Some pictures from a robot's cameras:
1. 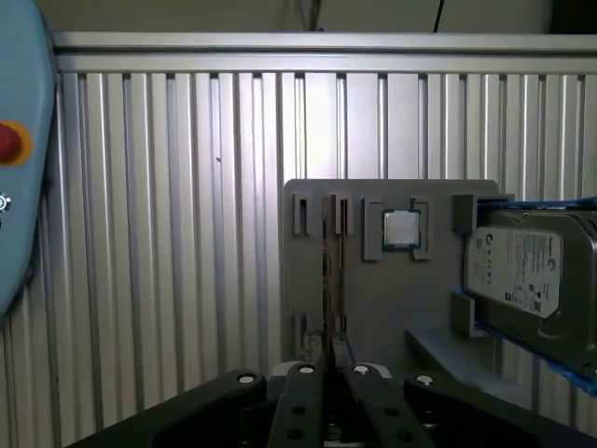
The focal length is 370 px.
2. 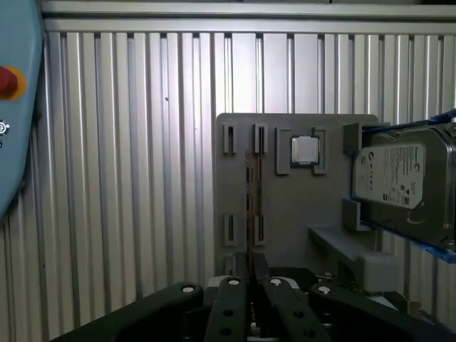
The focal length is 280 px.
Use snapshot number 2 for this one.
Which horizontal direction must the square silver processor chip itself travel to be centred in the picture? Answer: Left.
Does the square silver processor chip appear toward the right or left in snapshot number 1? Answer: Right.
